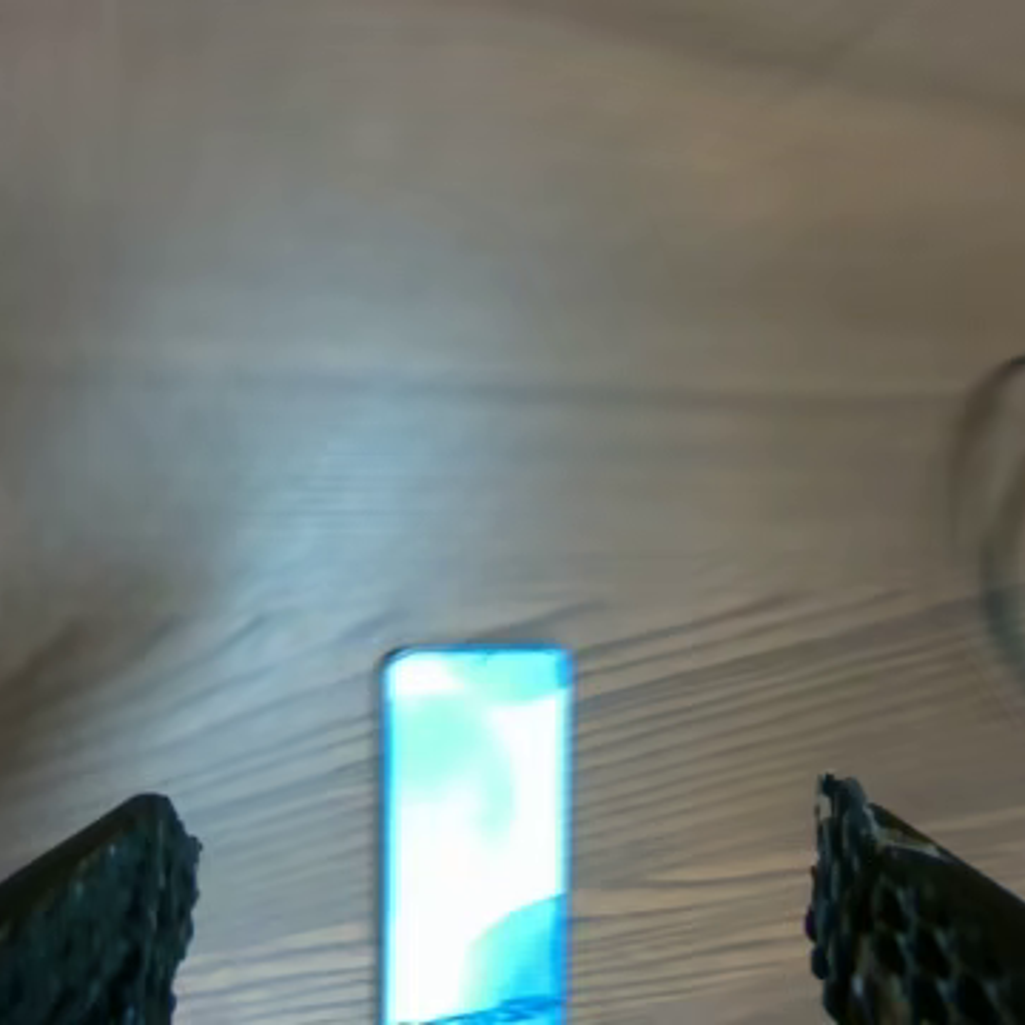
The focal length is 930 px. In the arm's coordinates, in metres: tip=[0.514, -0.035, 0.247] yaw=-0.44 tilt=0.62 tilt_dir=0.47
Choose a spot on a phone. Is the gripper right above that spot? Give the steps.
Phone: at (482, 696)
Going straight down, the gripper lands at: (215, 620)
Error right in the image ≈ 0.100 m
Error up in the image ≈ -0.031 m
Image right, in the arm's axes = (cos(yaw), sin(yaw)) = (cos(-0.44), sin(-0.44)) = (0.905, -0.426)
Image up, in the arm's axes = (-sin(yaw), cos(yaw)) = (0.426, 0.905)
Move = error right × image right + error up × image up = 0.100 × (0.905, -0.426) + (-0.031) × (0.426, 0.905) = (0.077, -0.071) m
New position = tip + move = (0.514, -0.035) + (0.077, -0.071) = (0.591, -0.106) m
Distance to move = √(0.077² + (-0.071)²) = 0.105 m
Lined up (within 0.02 m)? 0.105 ≥ 0.02, so no
